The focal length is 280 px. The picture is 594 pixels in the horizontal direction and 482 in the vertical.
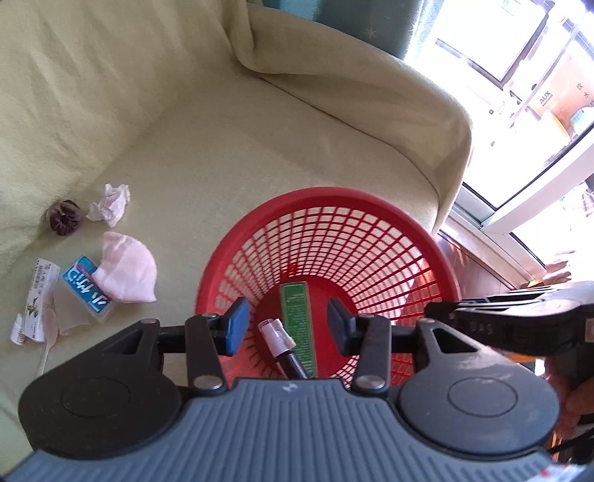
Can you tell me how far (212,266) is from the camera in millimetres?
193

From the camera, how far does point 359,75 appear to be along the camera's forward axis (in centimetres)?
45.9

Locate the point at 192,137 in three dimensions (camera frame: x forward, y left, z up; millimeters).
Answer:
(463, 181, 171)

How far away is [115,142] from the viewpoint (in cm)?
40.3

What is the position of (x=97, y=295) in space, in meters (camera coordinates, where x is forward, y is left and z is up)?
(0.284, 0.250, -0.083)

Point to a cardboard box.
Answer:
(553, 100)

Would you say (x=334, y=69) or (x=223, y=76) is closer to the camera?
(x=334, y=69)

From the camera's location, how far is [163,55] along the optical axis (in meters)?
0.382

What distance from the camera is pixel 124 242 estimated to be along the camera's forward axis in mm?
310

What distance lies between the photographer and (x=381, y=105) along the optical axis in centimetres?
48.6

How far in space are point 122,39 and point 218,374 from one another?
45.8cm

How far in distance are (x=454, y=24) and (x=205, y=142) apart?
7.201 ft

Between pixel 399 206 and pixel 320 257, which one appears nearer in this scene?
pixel 320 257

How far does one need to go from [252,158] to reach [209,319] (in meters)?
0.402

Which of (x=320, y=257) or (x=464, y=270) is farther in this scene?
(x=464, y=270)

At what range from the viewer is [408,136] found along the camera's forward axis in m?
0.513

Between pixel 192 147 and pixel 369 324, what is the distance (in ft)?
1.489

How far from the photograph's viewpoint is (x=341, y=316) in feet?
0.366
